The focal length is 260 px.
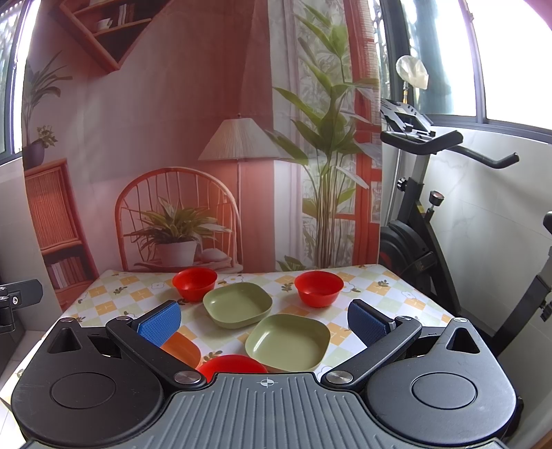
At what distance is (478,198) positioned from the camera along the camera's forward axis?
773mm

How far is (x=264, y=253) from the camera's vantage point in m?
0.90

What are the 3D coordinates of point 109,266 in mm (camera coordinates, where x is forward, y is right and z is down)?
(817, -564, 91)

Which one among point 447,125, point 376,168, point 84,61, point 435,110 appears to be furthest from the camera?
point 435,110

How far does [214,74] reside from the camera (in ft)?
2.08

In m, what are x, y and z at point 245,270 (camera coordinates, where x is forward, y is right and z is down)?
(0.911, -0.069, 0.103)

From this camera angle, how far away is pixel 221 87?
65.6 cm

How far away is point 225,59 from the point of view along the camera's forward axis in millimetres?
624

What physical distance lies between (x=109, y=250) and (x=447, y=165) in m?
1.42

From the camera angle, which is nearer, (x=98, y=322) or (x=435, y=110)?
(x=98, y=322)

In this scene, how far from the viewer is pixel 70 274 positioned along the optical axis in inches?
30.12

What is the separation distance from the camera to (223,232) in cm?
84.9

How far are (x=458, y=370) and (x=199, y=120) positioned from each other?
781 mm

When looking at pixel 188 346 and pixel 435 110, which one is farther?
pixel 435 110

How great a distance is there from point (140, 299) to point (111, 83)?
25.57 inches

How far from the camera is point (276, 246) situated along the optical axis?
892 millimetres

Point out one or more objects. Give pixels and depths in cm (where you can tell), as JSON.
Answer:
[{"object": "checked tablecloth", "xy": [380, 294], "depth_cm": 62.6}, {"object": "exercise bike", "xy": [431, 207]}, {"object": "orange plate", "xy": [181, 349], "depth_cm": 45.4}]

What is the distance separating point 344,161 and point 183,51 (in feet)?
2.07
